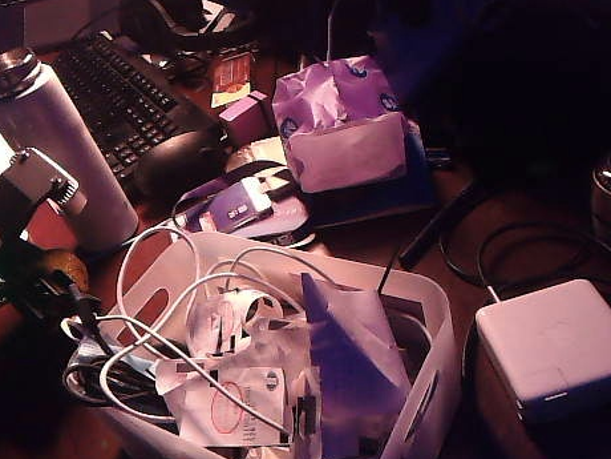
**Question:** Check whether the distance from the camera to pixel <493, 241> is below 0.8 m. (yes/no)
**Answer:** yes

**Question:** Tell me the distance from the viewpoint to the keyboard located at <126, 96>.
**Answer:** 0.798 m

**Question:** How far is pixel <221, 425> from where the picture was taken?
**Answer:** 0.345 m

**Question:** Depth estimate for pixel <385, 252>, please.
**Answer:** 0.515 m

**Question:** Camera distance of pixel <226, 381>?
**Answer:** 0.361 m

